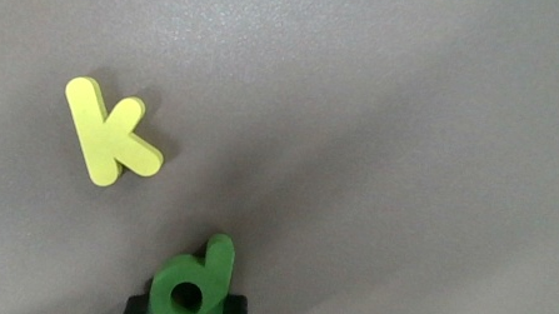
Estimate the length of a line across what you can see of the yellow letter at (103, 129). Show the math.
True span ≈ 2.0 cm
Edges: (78, 137), (142, 118)
Span in pixels = √((142 - 78)² + (137 - 118)²) = 67 px
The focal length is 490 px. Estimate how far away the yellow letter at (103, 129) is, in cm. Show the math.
Depth = focal length · true span / span in pixels = 490 · 2.0 / 67 = 14.6 cm
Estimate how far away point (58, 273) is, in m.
0.16
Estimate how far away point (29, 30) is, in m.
0.15
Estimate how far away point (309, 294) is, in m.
0.16
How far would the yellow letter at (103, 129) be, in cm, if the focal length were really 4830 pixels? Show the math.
Depth = focal length · true span / span in pixels = 4830 · 2.0 / 67 = 144.2 cm
